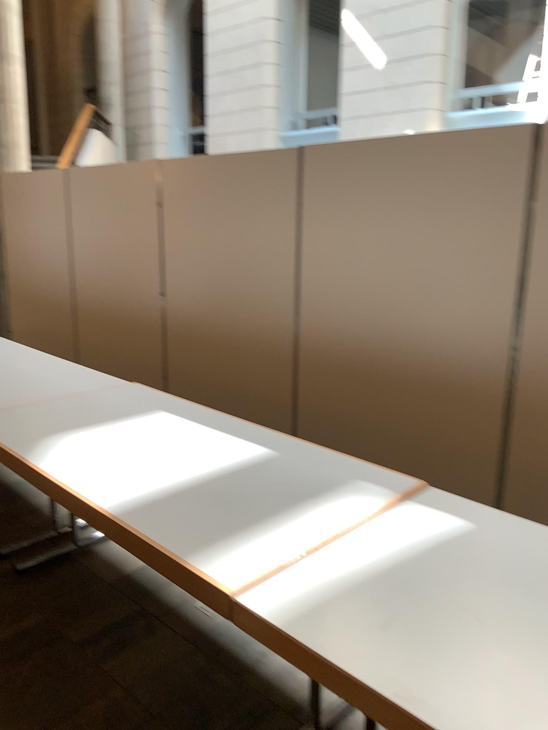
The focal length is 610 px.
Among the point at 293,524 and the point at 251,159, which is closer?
the point at 293,524

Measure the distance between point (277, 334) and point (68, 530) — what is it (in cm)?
154

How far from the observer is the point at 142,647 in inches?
88.4

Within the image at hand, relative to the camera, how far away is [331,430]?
336cm

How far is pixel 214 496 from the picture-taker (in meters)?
1.84

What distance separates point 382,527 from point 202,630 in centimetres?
103

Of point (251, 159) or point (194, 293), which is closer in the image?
point (251, 159)

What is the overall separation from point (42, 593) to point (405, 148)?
8.29 feet

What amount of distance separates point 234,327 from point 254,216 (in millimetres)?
697

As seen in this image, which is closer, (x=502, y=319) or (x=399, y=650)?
(x=399, y=650)

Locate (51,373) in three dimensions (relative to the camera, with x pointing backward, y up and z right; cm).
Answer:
(-324, -9, -118)

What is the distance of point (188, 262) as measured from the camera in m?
3.99

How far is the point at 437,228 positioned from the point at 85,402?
1.78 meters

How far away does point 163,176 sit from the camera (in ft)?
13.3

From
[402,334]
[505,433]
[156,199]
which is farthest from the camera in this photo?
[156,199]

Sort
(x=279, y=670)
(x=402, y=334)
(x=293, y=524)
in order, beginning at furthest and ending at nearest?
(x=402, y=334)
(x=279, y=670)
(x=293, y=524)

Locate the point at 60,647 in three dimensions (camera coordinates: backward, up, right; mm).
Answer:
(-2236, -1070, -784)

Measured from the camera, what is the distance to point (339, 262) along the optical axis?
316cm

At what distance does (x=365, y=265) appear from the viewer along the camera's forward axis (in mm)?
3053

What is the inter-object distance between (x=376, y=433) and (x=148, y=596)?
136 centimetres

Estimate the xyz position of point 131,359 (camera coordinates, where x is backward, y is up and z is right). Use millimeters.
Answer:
(-4621, -18, -1077)

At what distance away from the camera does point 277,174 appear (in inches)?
133

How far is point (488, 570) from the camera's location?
1472 millimetres
